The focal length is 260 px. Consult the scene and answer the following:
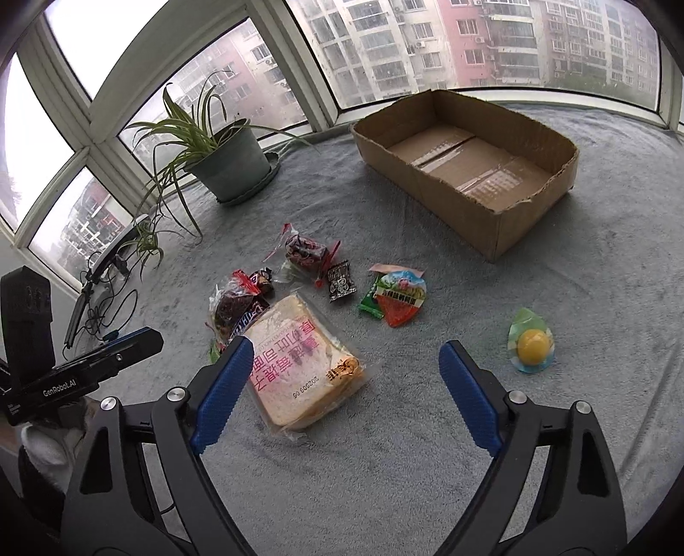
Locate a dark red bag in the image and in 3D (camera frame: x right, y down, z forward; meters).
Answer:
[306,250], at (-0.037, -0.020, 0.262)

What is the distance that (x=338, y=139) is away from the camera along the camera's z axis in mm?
454

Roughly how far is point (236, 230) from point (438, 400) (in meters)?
0.38

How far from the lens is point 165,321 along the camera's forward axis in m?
0.35

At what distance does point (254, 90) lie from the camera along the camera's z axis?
45.2 centimetres

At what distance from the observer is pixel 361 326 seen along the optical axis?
0.755ft

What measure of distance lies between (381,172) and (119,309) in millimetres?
634

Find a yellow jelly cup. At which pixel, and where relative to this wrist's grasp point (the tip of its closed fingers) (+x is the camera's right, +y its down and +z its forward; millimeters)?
(530, 347), offset (135, 19, 21)

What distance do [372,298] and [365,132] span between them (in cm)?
24.5

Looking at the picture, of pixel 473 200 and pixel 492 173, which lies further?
pixel 492 173

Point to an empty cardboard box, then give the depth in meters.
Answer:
(466, 167), 0.286 meters

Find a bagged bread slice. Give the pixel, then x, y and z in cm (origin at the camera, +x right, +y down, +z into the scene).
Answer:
(299, 359), at (-3.4, 6.8, 19.2)

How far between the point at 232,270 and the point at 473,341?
310 millimetres

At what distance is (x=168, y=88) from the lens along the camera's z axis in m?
0.43

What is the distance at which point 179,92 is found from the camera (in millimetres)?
442

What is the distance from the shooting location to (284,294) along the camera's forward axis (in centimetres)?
28.3

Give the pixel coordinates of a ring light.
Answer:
(107, 261)

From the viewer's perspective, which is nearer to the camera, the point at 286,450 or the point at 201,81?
the point at 286,450

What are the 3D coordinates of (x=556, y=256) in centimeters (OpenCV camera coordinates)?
(20.0, -1.3, 18.8)

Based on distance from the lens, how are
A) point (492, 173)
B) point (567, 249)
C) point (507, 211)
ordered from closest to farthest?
1. point (507, 211)
2. point (567, 249)
3. point (492, 173)

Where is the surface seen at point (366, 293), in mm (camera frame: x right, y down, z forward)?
(21, 21, 248)

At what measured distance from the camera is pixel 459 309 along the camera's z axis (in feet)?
0.67

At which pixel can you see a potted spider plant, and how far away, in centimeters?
(227, 163), 38.4 centimeters
